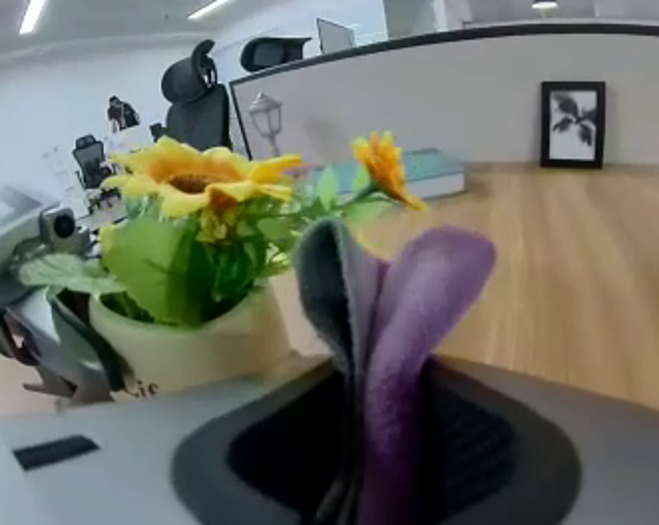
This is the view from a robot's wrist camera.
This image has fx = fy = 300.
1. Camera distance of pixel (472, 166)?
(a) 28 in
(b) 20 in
b
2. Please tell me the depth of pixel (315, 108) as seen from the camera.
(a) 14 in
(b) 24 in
b
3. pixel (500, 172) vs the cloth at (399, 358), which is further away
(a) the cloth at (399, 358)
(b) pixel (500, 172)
b
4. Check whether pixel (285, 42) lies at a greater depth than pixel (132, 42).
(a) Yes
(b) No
b
